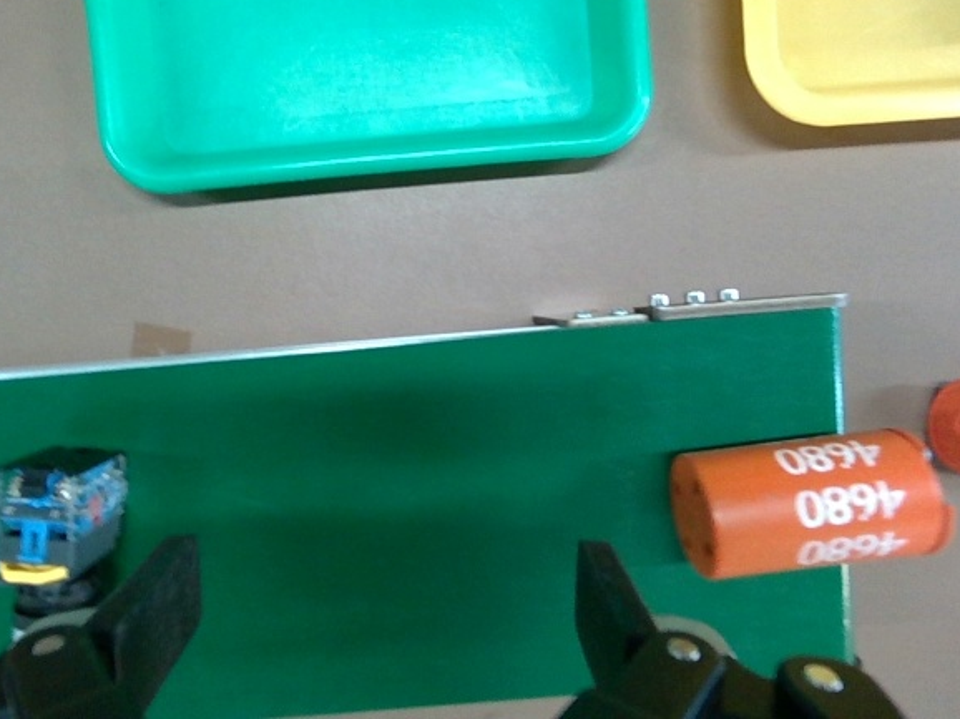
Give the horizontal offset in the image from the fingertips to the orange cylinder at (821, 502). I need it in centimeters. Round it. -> 15 centimeters right
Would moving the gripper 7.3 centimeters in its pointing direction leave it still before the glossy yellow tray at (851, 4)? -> yes
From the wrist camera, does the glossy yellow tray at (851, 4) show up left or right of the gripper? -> right
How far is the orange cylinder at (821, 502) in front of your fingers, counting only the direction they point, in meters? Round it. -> 0.06 meters
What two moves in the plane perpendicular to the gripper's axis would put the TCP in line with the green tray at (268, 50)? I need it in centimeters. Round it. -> 7 centimeters left and 17 centimeters up
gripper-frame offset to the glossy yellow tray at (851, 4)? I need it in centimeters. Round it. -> 22 centimeters right, 20 centimeters up and 17 centimeters forward
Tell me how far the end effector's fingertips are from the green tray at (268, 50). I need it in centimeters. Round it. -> 25 centimeters
